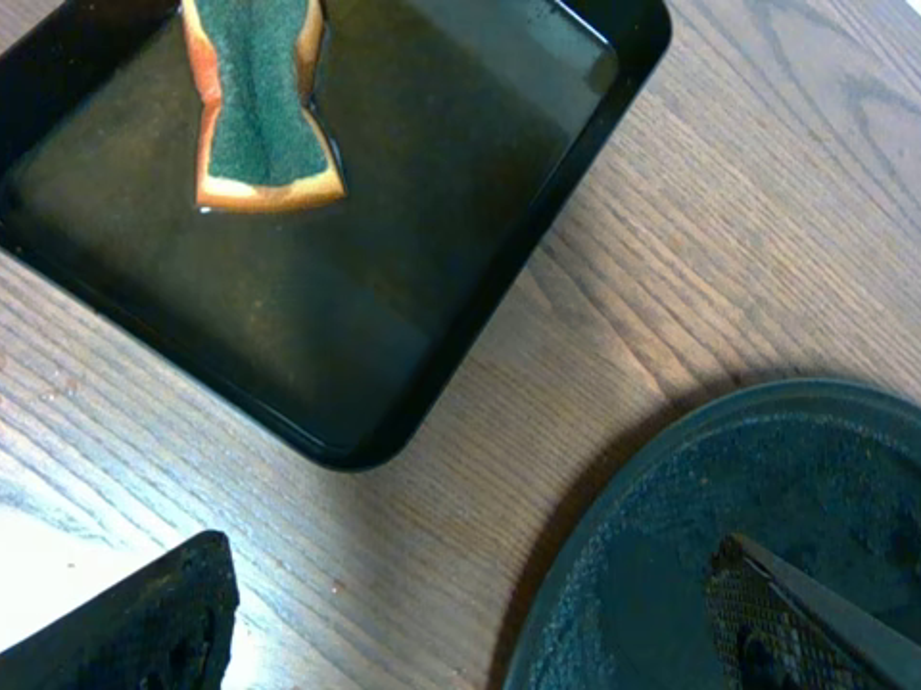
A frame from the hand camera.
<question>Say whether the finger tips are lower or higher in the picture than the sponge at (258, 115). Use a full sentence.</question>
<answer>In the picture, the finger tips appear lower than the sponge at (258, 115).</answer>
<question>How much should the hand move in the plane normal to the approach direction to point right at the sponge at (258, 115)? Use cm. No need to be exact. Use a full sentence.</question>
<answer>The in-plane displacement from the gripper axis to the sponge at (258, 115) amounts to 8cm left and 5cm up.</answer>
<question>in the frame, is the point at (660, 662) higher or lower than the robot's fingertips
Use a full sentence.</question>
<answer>In the frame, the point at (660, 662) appears lower than the robot's fingertips.</answer>
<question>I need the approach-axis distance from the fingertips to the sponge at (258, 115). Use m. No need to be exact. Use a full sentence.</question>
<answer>Ignoring sideways offset, the sponge at (258, 115) is ahead of the fingertips along the gripper's pointing direction by 0.18m.</answer>
